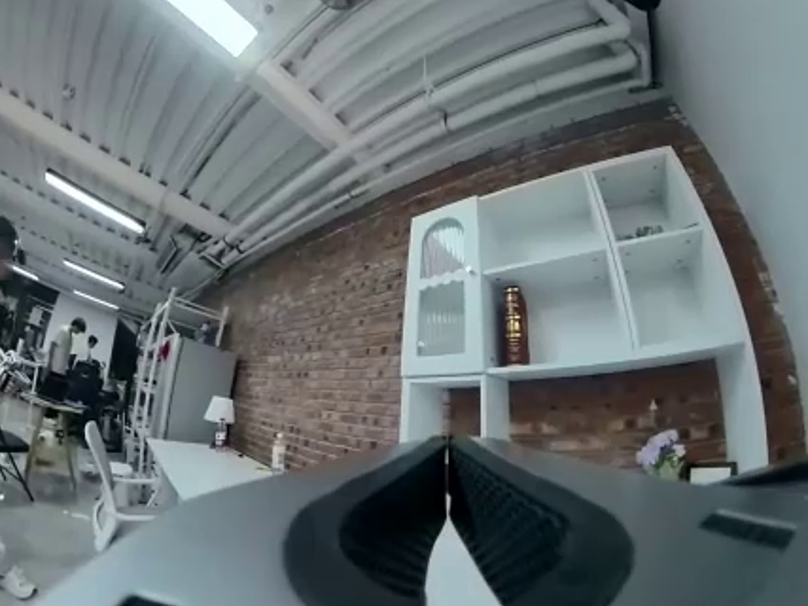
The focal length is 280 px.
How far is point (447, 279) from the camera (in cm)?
96.5
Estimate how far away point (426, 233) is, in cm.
109.8
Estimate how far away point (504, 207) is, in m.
1.055
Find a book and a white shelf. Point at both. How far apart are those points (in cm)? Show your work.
Book: at (511, 324), depth ≈ 88.6 cm
White shelf: at (583, 364), depth ≈ 68.1 cm
Gap across the image ≈ 16.7 cm
Depth gap = 88.6 − 68.1 = 20.5 cm
Distance = √(gap across the image² + depth gap²) = √(16.7² + 20.5²) = 26.4 cm
